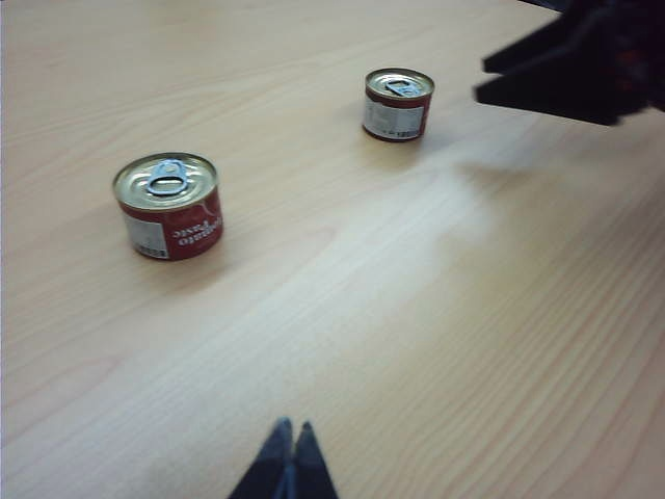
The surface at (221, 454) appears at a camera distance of 191 mm.
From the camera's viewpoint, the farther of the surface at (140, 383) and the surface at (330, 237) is the surface at (330, 237).
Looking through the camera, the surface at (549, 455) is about 196 mm away.
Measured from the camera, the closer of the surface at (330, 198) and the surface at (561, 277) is the surface at (561, 277).
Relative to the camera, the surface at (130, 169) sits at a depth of 267 mm.
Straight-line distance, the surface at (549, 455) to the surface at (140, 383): 179 mm.
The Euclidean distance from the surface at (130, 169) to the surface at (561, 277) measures 254 mm.
